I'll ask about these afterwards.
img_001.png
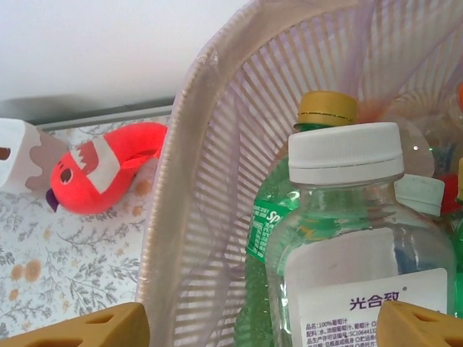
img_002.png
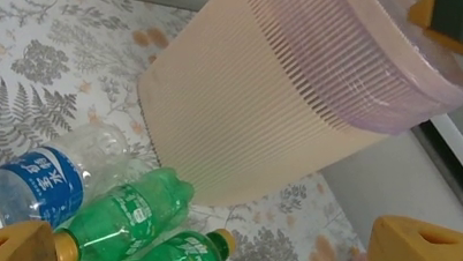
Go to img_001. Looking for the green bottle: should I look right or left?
right
